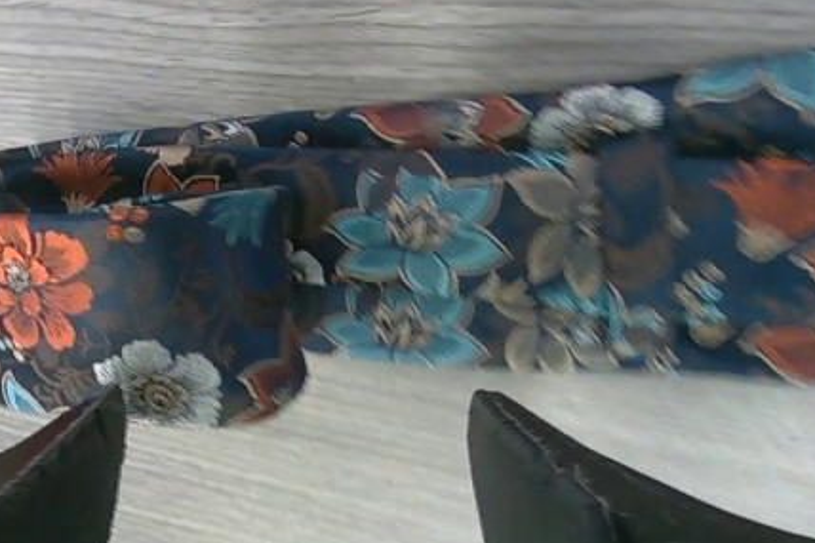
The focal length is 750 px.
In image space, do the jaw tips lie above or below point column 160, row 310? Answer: The jaw tips appear below point column 160, row 310 in the image.
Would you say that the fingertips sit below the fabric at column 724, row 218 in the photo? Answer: Yes.
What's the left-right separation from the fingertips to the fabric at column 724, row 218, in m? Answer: Close to 0.081m to the right.
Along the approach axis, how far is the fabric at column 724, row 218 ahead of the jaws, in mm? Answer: Approximately 23mm.
